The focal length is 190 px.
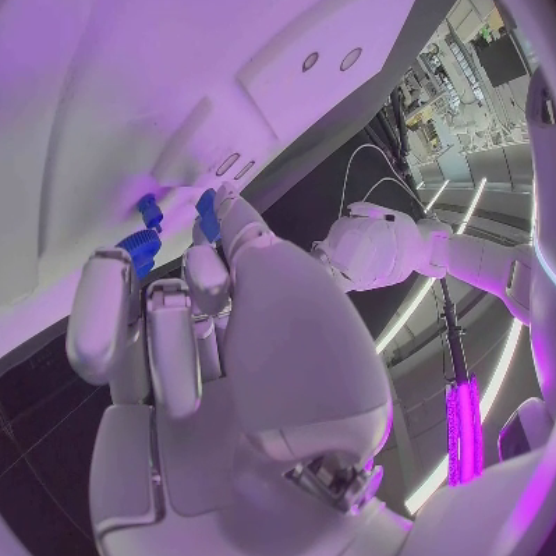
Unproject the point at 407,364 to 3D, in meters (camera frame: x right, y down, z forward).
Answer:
(2.087, 1.111, 2.542)

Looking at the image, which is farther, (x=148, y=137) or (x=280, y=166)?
(x=280, y=166)

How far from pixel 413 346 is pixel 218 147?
11.642ft

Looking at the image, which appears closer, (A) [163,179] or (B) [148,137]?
(B) [148,137]

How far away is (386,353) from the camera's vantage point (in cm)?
266.9

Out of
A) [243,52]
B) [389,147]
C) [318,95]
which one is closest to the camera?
[243,52]

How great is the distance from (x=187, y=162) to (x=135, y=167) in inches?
1.27

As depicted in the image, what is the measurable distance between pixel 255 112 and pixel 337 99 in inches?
5.06

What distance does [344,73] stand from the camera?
4.75 inches

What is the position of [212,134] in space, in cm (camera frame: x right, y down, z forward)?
(-3.8, -6.9, 9.4)

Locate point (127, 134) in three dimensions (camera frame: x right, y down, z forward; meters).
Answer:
(-0.063, -0.049, 0.054)

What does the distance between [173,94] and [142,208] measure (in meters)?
0.07

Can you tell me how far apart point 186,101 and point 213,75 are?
16 mm

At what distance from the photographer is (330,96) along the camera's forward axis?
0.500ft

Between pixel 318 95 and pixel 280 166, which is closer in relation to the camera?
pixel 318 95

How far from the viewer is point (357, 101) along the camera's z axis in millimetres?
227

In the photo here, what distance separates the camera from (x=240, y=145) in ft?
0.42

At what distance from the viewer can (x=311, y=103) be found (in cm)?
14.1

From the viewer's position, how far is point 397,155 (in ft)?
1.82

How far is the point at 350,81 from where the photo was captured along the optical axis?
0.14m

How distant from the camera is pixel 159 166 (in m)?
0.09

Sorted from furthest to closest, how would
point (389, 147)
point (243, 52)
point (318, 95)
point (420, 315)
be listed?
point (420, 315) > point (389, 147) > point (318, 95) > point (243, 52)

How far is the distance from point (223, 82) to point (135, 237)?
11.9 cm
